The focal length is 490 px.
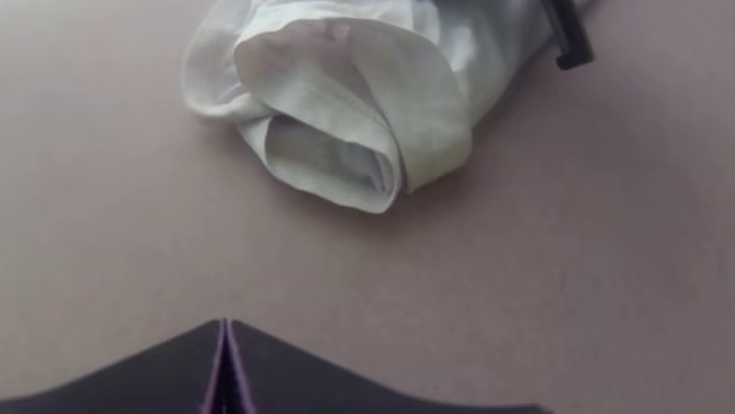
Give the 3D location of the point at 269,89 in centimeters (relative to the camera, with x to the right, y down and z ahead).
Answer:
(-4.7, -5.8, 23.1)

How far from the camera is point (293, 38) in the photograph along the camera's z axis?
0.221 meters

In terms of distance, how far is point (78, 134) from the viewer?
9.77 inches

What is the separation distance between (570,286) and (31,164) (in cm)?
31.4

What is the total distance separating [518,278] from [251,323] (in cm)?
13.4

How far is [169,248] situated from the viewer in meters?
0.227

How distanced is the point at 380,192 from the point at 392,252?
3.0 cm

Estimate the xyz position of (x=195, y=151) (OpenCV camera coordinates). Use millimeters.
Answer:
(-92, -30, 249)

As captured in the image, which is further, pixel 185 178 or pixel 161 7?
pixel 161 7

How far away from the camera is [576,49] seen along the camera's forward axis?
0.237 meters

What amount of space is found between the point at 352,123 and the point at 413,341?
10.5cm

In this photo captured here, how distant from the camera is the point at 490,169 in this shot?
260mm

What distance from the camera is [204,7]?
0.291m

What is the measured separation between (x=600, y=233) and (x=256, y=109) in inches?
7.85

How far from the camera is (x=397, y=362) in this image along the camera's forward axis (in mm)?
218

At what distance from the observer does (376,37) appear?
0.724ft

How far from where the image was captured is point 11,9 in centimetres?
28.9

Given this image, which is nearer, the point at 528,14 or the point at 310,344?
the point at 310,344

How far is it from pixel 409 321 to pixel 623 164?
0.547ft

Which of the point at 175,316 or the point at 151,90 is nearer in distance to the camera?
the point at 175,316

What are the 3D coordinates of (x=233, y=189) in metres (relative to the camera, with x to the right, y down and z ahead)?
(-0.069, -0.009, 0.243)
